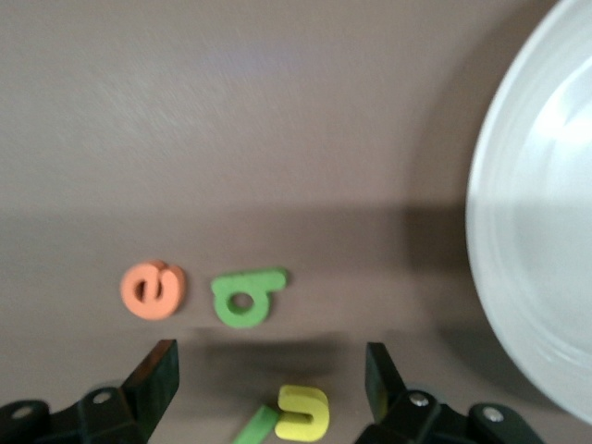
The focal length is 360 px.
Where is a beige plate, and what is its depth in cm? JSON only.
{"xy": [541, 232], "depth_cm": 15.2}
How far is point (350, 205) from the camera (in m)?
0.156
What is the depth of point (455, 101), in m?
0.149
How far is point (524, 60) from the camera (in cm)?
12.0
